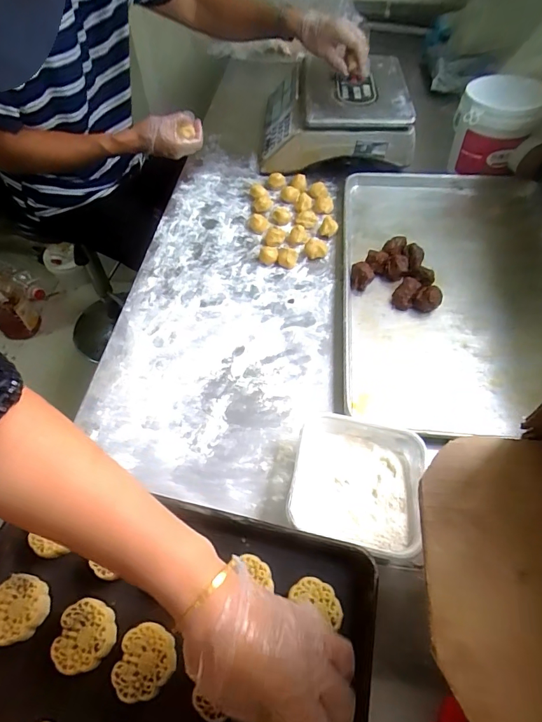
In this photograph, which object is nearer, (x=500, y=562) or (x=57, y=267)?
(x=500, y=562)

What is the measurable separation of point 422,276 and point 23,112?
0.854 metres

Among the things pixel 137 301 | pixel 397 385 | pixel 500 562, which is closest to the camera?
pixel 500 562

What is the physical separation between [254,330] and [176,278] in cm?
19.3

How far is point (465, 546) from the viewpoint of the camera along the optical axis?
8.69 inches

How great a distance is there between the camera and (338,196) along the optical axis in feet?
2.892

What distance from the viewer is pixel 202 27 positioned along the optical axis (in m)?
1.026

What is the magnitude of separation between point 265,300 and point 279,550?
1.384 feet

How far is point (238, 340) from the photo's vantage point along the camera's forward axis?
695 mm

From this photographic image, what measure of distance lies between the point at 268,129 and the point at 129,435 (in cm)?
80.1

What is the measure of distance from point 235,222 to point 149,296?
0.800 feet

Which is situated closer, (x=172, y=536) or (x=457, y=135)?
(x=172, y=536)

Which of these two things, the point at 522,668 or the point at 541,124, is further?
the point at 541,124

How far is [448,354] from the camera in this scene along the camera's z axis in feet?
2.210

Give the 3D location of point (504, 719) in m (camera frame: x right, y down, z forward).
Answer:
(0.100, 0.153, 0.180)

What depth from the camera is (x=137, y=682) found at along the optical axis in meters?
0.383

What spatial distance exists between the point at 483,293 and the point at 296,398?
37.7 centimetres

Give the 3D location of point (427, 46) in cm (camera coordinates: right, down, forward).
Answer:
(39.3, -78.8, 105.3)

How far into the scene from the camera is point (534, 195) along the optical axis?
32.39 inches

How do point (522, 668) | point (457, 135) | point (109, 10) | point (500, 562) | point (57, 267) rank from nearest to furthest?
point (522, 668)
point (500, 562)
point (457, 135)
point (109, 10)
point (57, 267)

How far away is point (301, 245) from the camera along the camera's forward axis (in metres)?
0.802

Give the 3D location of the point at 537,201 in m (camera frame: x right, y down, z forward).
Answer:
(0.520, -0.312, 0.821)

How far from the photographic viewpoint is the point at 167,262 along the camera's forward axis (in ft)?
2.624
